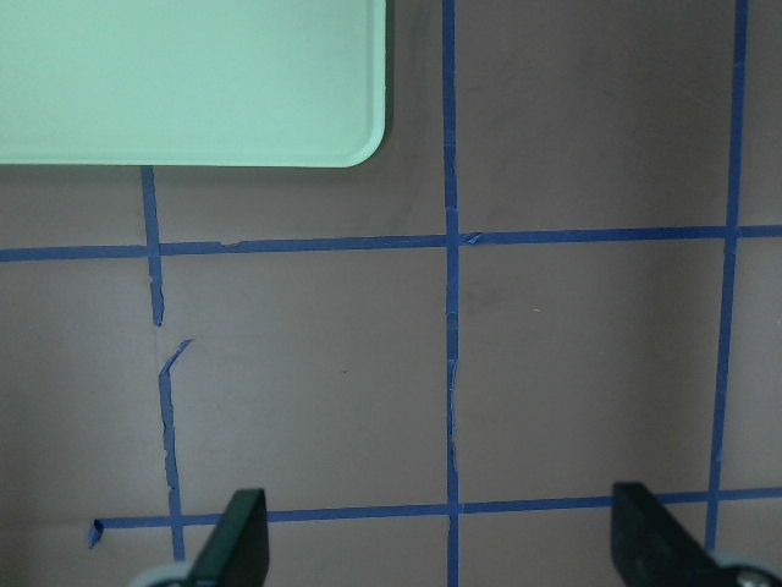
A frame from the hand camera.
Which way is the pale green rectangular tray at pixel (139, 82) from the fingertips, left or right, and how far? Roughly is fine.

Left 211 mm.

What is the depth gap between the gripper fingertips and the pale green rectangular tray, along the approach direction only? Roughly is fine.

298 mm.

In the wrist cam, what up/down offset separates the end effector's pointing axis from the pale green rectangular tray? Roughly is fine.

Up 193 mm.

